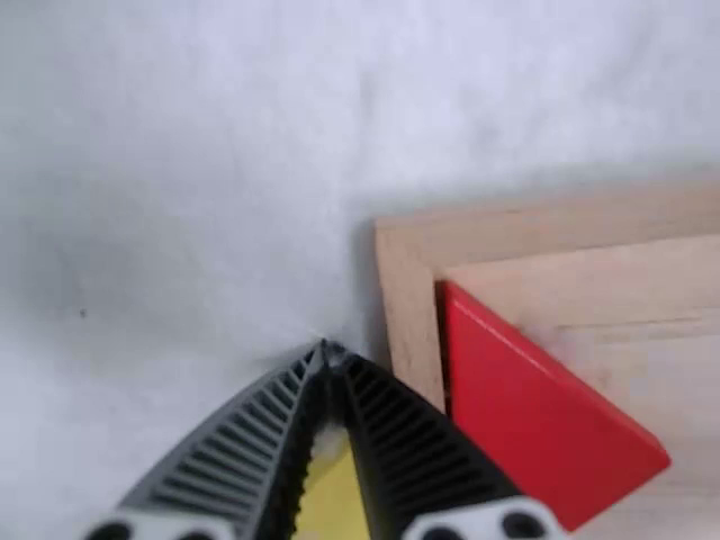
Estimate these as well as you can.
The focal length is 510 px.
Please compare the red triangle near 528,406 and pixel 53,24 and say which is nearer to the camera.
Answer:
pixel 53,24
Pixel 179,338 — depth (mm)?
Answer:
120 mm
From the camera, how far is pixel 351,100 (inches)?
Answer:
3.8 in
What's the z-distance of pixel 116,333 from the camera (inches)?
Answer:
4.7 in
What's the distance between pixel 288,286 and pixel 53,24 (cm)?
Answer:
6.6 cm
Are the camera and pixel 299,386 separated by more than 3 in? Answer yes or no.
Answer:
yes
